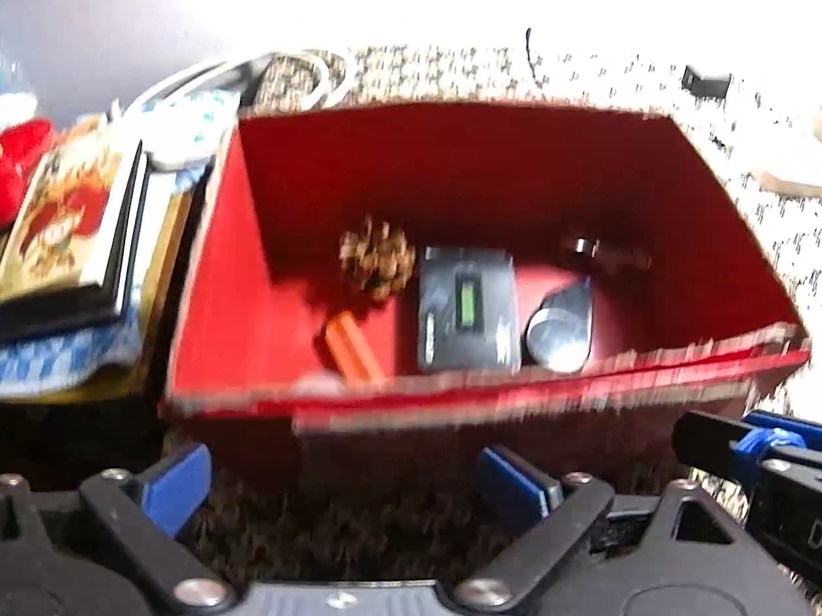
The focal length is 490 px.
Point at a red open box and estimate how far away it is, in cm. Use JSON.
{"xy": [225, 289], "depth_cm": 24.0}
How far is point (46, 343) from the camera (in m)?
0.364
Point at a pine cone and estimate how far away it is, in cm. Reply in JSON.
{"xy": [376, 257], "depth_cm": 30.5}
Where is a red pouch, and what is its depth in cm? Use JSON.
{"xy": [2, 172], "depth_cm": 42.5}
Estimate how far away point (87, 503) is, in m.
0.081
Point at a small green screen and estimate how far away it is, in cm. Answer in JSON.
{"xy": [468, 308], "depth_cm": 29.6}
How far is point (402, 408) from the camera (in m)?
0.159
